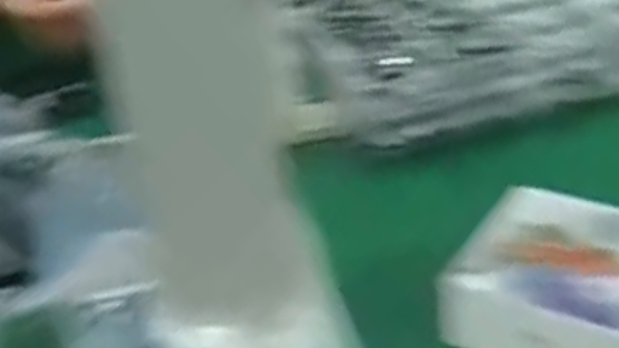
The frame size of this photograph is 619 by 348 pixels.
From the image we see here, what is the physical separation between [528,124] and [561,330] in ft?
0.792

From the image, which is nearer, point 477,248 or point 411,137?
point 477,248

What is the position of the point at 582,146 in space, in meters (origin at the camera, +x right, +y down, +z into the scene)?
(0.199, -0.020, 0.704)

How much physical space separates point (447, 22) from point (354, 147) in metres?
0.161

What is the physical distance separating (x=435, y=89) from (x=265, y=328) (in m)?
0.442

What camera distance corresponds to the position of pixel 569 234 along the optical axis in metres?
0.556

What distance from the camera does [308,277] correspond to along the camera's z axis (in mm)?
298

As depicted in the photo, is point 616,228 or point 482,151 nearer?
point 616,228

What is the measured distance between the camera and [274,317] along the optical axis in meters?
0.297

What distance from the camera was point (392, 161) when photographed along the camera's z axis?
26.96 inches

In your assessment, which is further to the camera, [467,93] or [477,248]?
[467,93]

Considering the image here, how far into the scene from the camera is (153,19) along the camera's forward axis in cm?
55.4

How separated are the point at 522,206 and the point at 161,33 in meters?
0.235

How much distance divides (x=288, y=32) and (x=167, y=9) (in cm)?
17.9

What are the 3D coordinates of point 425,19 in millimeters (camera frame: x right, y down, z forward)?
(94, -125, 785)

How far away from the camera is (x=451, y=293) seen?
20.24 inches

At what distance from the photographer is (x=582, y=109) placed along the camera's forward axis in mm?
724

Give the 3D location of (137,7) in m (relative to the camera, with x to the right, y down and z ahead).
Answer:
(-0.089, -0.087, 0.517)

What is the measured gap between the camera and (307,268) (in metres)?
0.297

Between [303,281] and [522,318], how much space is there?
9.89 inches

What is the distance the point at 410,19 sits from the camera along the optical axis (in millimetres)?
783
